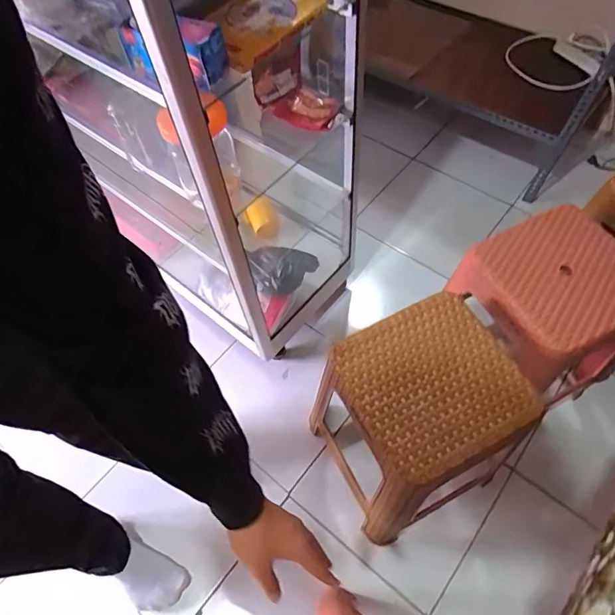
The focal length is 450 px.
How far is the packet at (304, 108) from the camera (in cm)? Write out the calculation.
Edges: (276, 101), (331, 126)
Actual size: about 12.0 cm
Apparent size = sqrt((331 - 276)^2 + (126 - 101)^2) = 60 px
Distance from the camera = focal length * actual size / apparent size = 450 * 12.0 / 60 = 90.0 cm
